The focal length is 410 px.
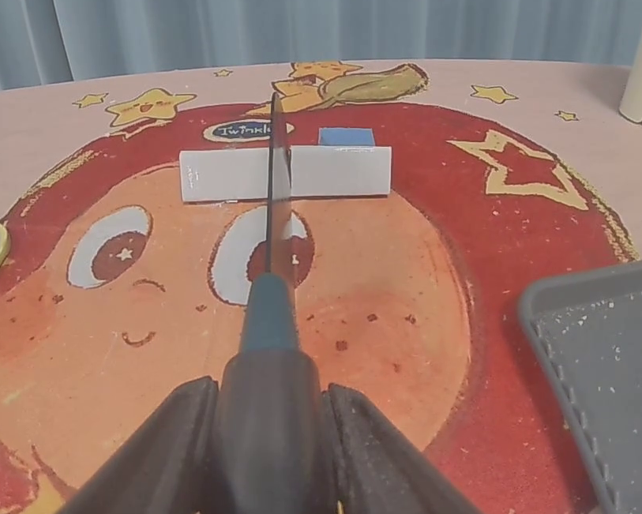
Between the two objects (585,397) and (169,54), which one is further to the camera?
(169,54)

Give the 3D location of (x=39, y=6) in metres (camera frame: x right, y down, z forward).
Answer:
(-0.651, -0.562, 0.700)

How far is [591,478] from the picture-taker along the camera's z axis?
106mm

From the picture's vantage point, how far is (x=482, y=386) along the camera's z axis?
0.469ft

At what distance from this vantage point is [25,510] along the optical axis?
0.10 m

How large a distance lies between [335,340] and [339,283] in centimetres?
3.0

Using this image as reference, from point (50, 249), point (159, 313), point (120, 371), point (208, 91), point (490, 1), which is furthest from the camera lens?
point (490, 1)

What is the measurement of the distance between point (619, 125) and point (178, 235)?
0.34 metres

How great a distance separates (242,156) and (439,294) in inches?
4.76

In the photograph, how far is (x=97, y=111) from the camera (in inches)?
12.76

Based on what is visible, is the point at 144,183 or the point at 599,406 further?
the point at 144,183

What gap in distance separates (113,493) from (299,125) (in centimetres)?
27.2

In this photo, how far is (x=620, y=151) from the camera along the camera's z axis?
0.26 metres

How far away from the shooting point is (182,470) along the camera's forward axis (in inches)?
2.61

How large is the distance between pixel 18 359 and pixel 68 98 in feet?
1.07

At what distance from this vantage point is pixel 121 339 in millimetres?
156

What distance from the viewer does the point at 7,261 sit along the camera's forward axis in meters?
0.18

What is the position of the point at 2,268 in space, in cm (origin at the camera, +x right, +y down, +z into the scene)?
(-16.6, 1.3, 18.1)

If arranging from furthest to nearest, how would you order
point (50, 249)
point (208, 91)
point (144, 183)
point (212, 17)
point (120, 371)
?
point (212, 17) → point (208, 91) → point (144, 183) → point (50, 249) → point (120, 371)

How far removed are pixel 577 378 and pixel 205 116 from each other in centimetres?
29.6

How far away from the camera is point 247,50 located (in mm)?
812

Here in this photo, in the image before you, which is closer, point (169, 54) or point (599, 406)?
point (599, 406)

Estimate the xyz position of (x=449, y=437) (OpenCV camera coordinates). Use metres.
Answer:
(0.042, 0.060, 0.131)
